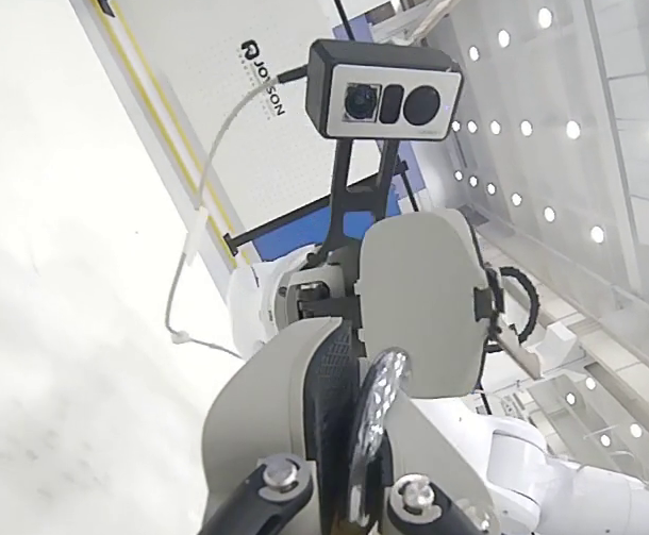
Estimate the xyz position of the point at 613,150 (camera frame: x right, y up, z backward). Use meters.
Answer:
(3.010, 1.233, -5.363)

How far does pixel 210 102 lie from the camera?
3142 mm

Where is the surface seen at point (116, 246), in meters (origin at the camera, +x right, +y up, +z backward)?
(-0.200, 0.019, -0.517)

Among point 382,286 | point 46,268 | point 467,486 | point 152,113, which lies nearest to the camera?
point 467,486

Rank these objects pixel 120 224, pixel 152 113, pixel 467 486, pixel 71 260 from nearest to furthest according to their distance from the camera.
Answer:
pixel 467 486 → pixel 71 260 → pixel 120 224 → pixel 152 113

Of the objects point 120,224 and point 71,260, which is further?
point 120,224

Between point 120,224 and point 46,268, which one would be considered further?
point 120,224

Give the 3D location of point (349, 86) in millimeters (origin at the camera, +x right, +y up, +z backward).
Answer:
(11, 77, -238)

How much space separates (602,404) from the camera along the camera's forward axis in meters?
5.707

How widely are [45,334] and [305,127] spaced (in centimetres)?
289.0

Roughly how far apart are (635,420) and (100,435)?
20.969ft

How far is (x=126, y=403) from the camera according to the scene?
409 millimetres

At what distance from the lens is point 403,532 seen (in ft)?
0.250

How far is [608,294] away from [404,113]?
6921 millimetres

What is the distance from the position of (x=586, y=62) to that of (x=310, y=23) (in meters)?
3.716

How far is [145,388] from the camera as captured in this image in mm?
447

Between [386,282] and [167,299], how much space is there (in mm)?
413

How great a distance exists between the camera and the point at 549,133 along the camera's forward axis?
632.2 cm

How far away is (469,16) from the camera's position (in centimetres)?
700.5

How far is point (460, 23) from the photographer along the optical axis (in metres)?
7.229

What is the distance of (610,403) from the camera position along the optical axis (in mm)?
5641

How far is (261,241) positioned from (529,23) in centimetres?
458.4
